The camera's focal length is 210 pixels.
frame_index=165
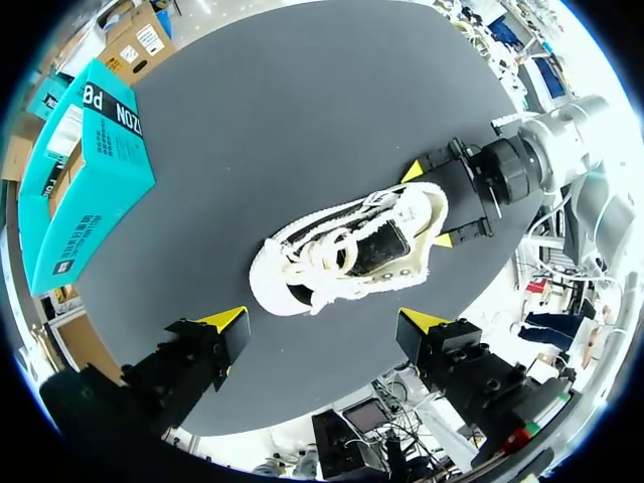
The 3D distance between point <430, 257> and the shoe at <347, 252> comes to 17 cm.
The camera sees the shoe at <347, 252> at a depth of 19 cm.
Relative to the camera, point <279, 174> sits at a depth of 26 cm.
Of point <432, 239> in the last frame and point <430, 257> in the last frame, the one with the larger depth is point <430, 257> in the last frame.
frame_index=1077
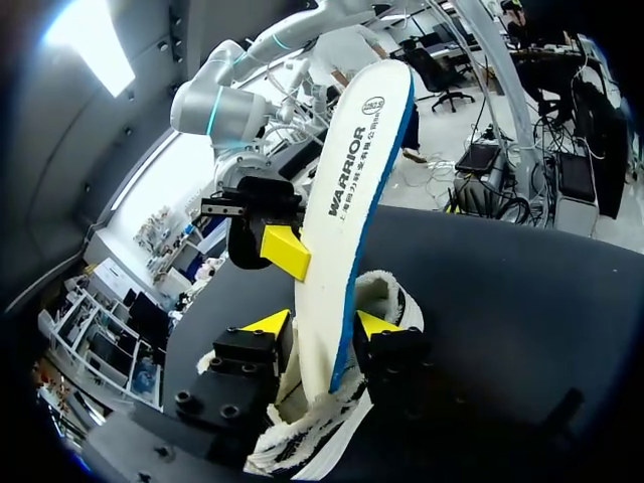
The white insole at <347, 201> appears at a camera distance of 10 cm.
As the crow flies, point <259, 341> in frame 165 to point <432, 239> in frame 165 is 26 cm.
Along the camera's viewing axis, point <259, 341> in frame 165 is 26 cm out.
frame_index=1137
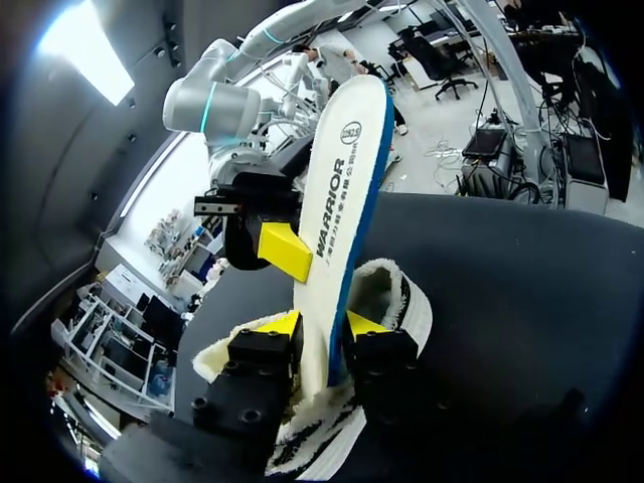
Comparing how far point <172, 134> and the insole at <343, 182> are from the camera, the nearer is the insole at <343, 182>.
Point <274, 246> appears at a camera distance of 13 cm.
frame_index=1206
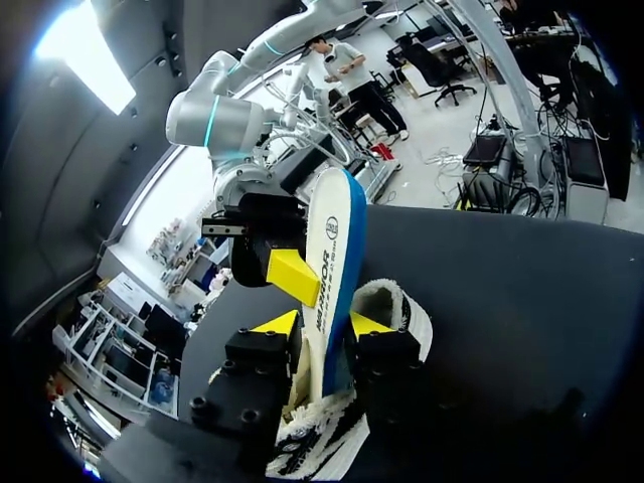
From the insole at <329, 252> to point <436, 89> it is 405 cm.
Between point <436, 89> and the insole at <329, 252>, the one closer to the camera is the insole at <329, 252>.
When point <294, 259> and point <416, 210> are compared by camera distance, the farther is point <416, 210>.
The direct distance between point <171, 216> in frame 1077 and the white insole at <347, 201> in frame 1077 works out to 473 cm.
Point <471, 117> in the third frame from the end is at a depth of 173 cm.
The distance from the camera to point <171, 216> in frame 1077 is 359 cm.
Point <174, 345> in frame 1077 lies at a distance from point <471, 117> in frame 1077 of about 304 cm.
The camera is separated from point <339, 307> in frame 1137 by 10 cm.
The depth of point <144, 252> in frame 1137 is 339 cm.
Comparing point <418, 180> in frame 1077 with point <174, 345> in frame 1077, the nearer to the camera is point <174, 345> in frame 1077.
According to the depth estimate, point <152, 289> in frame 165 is 24 cm from the camera.
